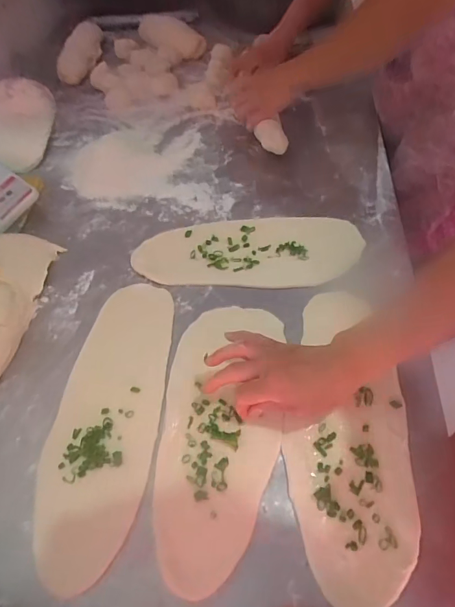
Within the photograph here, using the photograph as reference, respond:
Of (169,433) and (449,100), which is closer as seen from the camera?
(169,433)

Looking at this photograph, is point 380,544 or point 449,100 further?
point 449,100

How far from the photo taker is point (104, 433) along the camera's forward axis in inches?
18.19

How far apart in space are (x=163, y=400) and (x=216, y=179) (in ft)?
1.26

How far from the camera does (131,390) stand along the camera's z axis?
1.604 ft

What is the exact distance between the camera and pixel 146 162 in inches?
28.52

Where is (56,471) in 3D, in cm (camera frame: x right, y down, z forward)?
(-18.4, 18.1, 44.5)

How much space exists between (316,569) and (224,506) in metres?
0.10

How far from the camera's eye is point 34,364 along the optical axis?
52.2 cm

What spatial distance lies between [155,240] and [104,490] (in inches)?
13.46

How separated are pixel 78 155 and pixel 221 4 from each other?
51.7 centimetres

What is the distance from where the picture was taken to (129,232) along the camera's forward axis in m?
0.65

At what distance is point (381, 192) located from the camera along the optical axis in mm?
646

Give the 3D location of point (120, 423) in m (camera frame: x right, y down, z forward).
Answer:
(-0.122, 0.137, 0.470)

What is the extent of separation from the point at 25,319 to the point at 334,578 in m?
0.47

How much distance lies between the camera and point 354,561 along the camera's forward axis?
377 millimetres

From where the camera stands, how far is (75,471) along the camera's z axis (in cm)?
44.4

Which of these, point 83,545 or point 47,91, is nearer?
point 83,545

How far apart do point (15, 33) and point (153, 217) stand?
1.932 feet

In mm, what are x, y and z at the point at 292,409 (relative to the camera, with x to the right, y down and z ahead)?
(64, 104, 406)

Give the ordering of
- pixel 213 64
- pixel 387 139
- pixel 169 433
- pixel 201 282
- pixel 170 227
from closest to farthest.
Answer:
pixel 169 433 < pixel 201 282 < pixel 170 227 < pixel 387 139 < pixel 213 64

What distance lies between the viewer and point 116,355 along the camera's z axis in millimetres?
510

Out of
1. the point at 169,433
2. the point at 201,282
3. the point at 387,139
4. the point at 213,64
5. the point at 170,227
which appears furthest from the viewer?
the point at 213,64
